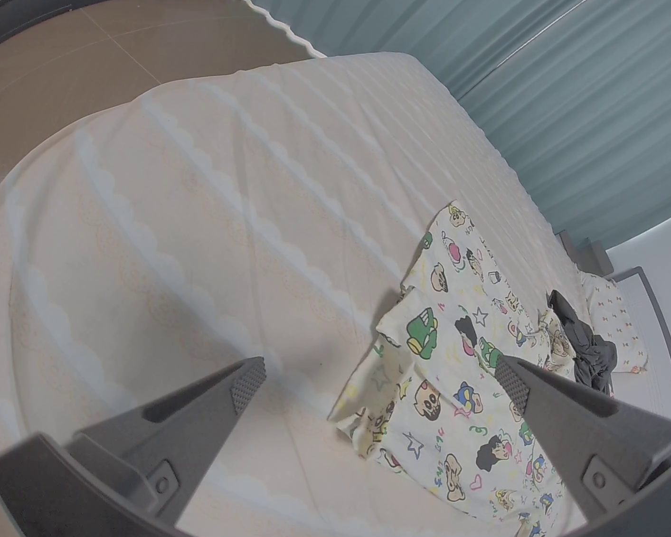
> What depth does the camera see the surface at (442, 174) at? Roughly is fine.
Around 43 cm.
> Can you tell if the surface at (261, 146) is closer to the camera than the surface at (250, 58)? Return a boolean.
True
> The surface at (261, 146) to the surface at (324, 419), how far? Roughly is fine.
About 24 cm, straight-line.
> Tell me the distance between the camera and the surface at (324, 419). Roughly is fine.
I'd estimate 17 cm.
> Ranking the surface at (587, 354) and the surface at (335, 15) by distance from the camera, which comes out farther?
Probably the surface at (335, 15).
> Depth to the surface at (433, 49), please. Roughly is fine.
I'd estimate 91 cm.
> distance the surface at (335, 15) and the surface at (433, 49)
Roughly is fine.
Roughly 60 cm in a straight line.
> Determine the distance from the surface at (442, 174) to the surface at (587, 354). Roughly is fine.
Approximately 70 cm.
